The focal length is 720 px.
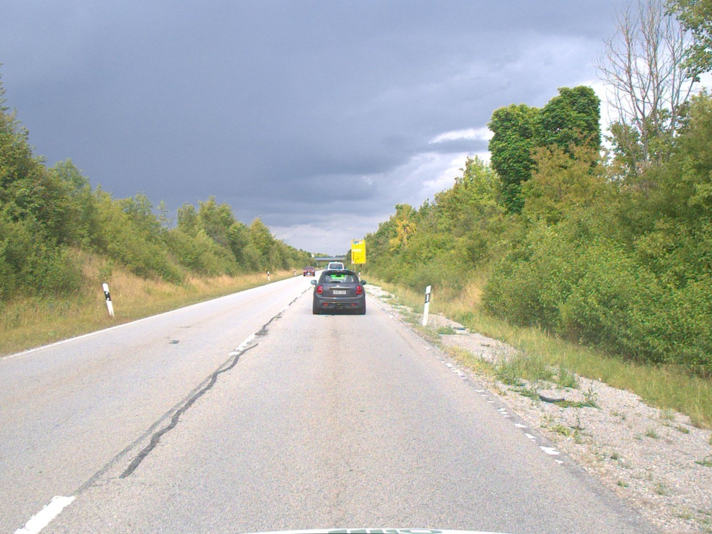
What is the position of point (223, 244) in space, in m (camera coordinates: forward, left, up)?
(73.52, 13.57, 2.20)

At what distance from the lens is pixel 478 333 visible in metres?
18.5

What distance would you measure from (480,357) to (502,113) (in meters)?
29.8

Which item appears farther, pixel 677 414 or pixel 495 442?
pixel 677 414

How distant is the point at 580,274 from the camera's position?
643 inches

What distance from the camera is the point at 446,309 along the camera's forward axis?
28603 mm

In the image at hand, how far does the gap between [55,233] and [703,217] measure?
22347 millimetres

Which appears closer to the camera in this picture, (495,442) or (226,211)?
(495,442)

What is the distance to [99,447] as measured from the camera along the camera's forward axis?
603 cm

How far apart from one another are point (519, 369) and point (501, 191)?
31.7 metres

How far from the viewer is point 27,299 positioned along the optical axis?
2243cm

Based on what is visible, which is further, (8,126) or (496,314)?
(8,126)

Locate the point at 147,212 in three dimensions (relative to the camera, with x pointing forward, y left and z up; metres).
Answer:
(47.45, 13.80, 3.44)

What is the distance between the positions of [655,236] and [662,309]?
300cm

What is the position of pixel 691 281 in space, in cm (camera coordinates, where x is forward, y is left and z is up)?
(1211, -563, -23)

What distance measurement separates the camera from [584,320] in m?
15.0

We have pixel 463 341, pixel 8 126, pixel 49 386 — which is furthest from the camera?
pixel 8 126

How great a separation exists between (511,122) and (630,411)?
33803 millimetres

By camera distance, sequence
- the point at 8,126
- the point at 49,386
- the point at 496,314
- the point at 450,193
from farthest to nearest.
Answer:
1. the point at 450,193
2. the point at 8,126
3. the point at 496,314
4. the point at 49,386

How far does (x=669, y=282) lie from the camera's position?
14.1m

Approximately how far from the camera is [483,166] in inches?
1885

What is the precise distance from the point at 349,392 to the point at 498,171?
33875mm

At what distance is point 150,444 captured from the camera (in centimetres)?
615
